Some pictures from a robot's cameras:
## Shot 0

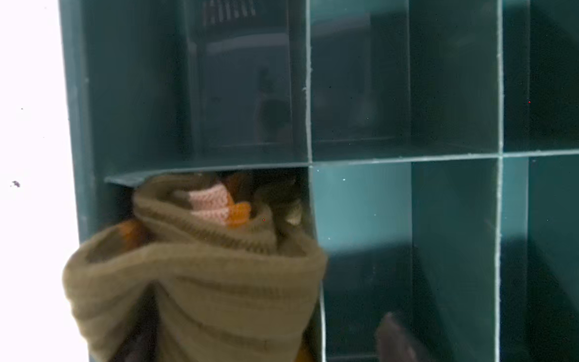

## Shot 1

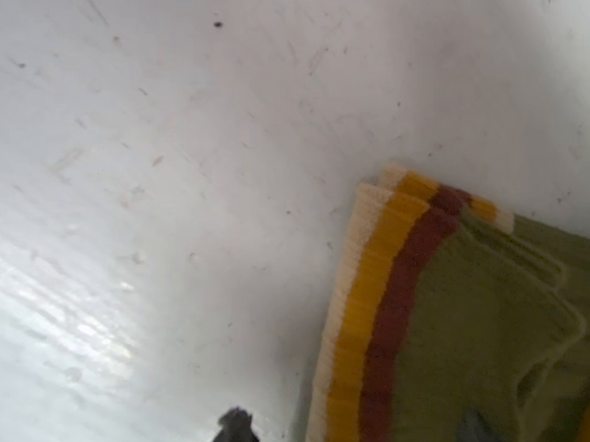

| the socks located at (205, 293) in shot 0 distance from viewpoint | 8 centimeters |
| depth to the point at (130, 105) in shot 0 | 11 centimeters |
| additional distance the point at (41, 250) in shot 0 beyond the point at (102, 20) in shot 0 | 9 centimeters |
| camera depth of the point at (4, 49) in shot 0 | 15 centimeters |
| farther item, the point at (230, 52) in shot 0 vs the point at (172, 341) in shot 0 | the point at (230, 52) in shot 0 |
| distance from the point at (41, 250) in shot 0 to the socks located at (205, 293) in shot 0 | 15 centimeters |
